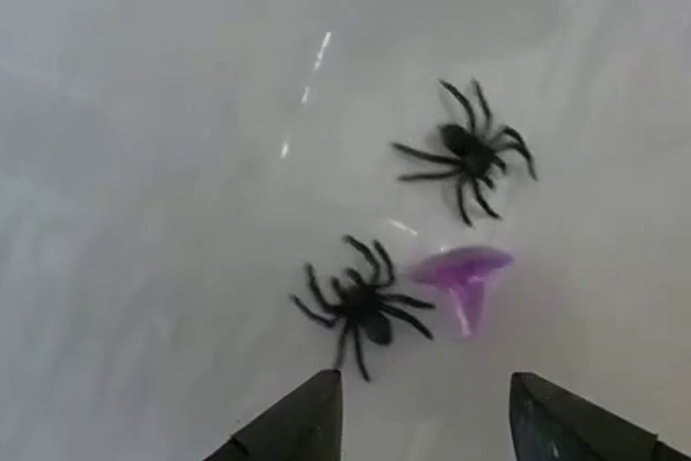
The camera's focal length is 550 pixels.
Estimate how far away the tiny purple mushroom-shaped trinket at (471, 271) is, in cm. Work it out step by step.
Actual span ≈ 1.8 cm
Endpoints: (446, 296), (497, 248)
Apparent span = √((497 − 446)² + (296 − 248)²) = 70 px
Distance from the camera = focal length × actual span ÷ apparent span = 550 × 1.8 ÷ 70 = 14.1 cm
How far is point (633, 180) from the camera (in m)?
0.14
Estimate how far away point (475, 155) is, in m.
0.13
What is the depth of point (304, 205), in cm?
12.7
